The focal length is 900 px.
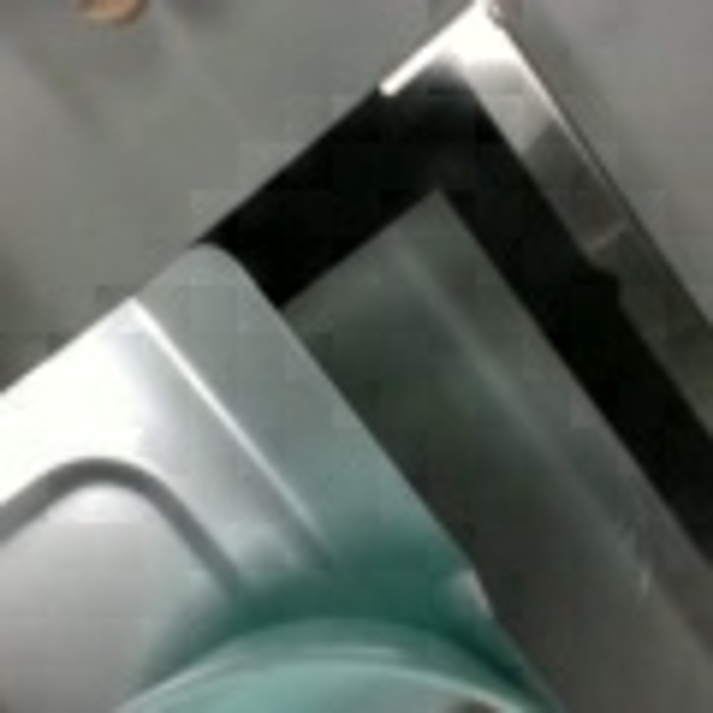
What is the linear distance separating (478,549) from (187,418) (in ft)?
0.276

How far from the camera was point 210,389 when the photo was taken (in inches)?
7.57

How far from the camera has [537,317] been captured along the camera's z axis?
0.654 feet

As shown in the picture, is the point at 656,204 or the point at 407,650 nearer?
the point at 407,650

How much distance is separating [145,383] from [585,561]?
115 millimetres

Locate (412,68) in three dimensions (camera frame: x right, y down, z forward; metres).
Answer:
(0.006, -0.066, 0.188)

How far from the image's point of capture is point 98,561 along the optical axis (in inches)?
7.88

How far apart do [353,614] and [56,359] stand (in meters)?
0.085

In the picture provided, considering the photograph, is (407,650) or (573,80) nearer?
(407,650)

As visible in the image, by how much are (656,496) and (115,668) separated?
13.0 cm

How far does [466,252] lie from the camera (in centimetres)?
20.6

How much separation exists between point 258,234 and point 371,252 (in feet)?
0.086

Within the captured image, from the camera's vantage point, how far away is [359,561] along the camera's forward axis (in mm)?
198

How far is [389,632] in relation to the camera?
0.177 meters

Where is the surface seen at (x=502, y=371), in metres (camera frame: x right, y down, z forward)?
(0.029, -0.003, 0.220)

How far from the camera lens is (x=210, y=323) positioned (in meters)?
0.189

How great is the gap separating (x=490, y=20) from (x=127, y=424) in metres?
0.113

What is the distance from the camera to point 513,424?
0.224 meters

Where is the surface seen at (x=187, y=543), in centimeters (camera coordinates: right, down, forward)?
(-4.4, 3.5, 19.9)

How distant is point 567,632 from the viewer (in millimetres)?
230
